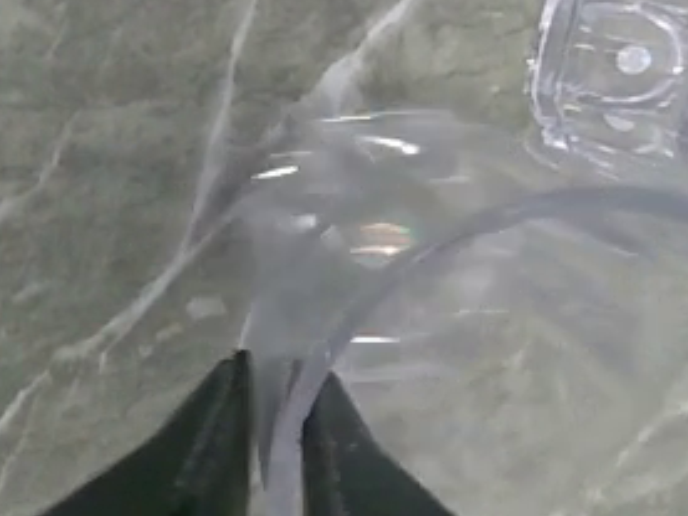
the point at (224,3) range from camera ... 19.3 centimeters.
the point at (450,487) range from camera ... 27.5 centimeters.
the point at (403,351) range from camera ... 24.8 centimeters.
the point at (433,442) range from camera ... 26.5 centimeters.
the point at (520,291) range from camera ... 26.8 centimeters.
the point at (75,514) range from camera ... 8.7 centimeters.
